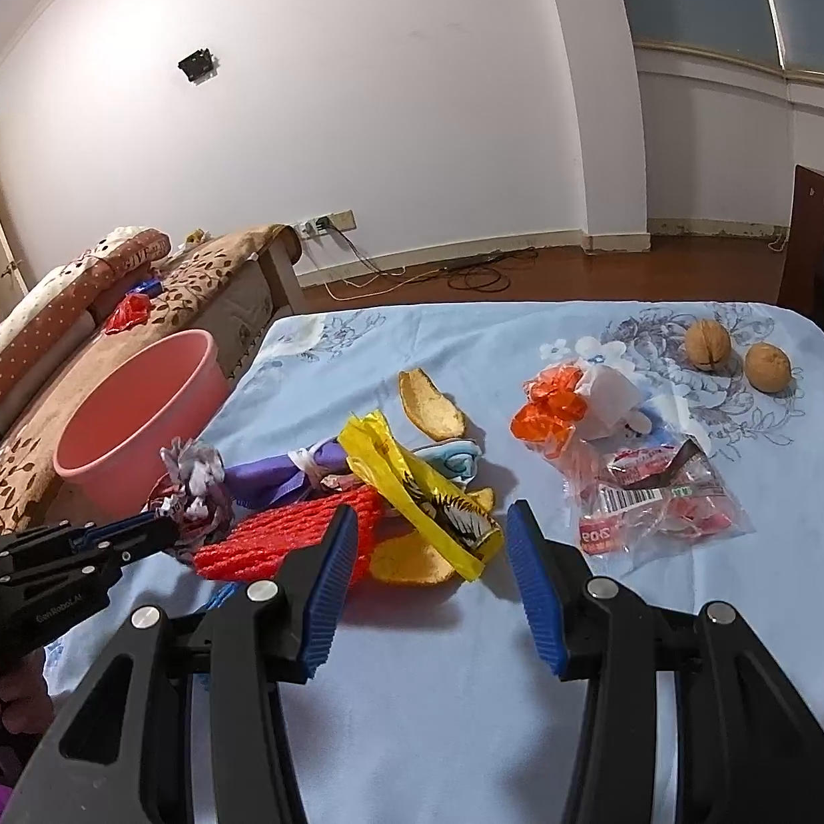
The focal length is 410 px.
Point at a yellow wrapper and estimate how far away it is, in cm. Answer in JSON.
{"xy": [451, 518], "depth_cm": 16.4}
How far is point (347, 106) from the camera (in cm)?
129.7
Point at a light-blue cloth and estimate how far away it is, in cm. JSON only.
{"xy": [432, 717], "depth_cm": 13.4}
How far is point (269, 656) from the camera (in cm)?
6.2
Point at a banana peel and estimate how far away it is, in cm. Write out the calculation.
Location: (425, 404)
Edge pixels: (411, 422), (442, 394)
Size in pixels = √((442 − 411)² + (422 − 394)²) = 42 px
True size ≈ 2.8 cm
Distance = focal length × true size ÷ size in pixels = 410 × 2.8 ÷ 42 = 27.3 cm
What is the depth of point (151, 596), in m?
0.19
